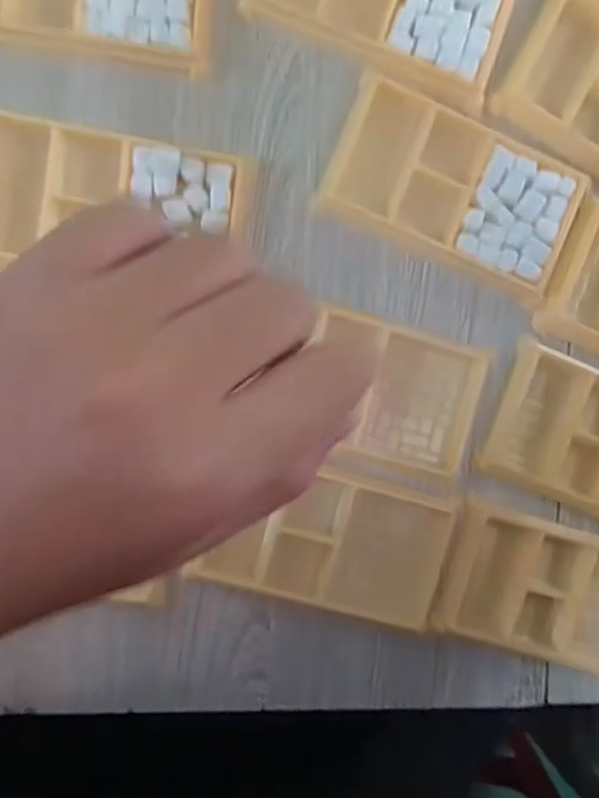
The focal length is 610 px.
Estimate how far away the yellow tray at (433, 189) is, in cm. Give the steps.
Edges: (338, 138), (564, 241)
Physical size ≈ 13.2 cm
Apparent size = √((564 - 338)² + (241 - 138)²) = 248 px
Distance = focal length · physical size / apparent size = 610 · 13.2 / 248 = 32.5 cm
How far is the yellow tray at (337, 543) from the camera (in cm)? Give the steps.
Edges: (186, 566), (426, 624)
Physical size ≈ 13.1 cm
Apparent size = √((426 - 186)² + (624 - 566)²) = 247 px
Distance = focal length · physical size / apparent size = 610 · 13.1 / 247 = 32.4 cm
